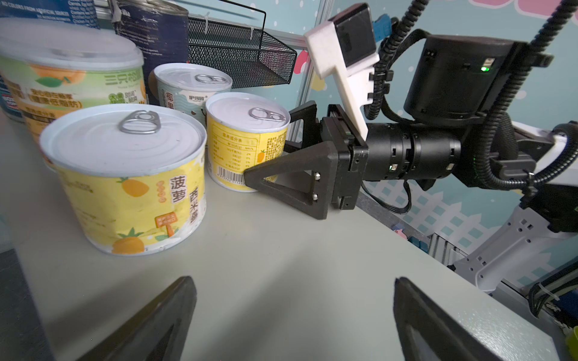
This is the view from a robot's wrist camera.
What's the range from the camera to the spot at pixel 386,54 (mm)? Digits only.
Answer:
155
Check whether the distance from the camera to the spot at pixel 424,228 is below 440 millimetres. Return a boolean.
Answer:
false
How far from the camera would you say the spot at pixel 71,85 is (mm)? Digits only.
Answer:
125
